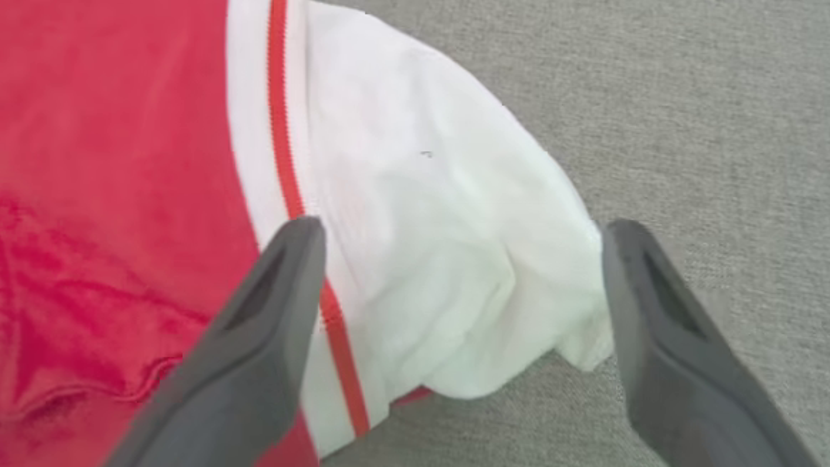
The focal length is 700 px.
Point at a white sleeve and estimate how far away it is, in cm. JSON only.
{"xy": [427, 232], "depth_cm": 14.0}
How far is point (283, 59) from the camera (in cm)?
15.4
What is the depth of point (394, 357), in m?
0.14
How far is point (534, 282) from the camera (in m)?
0.14
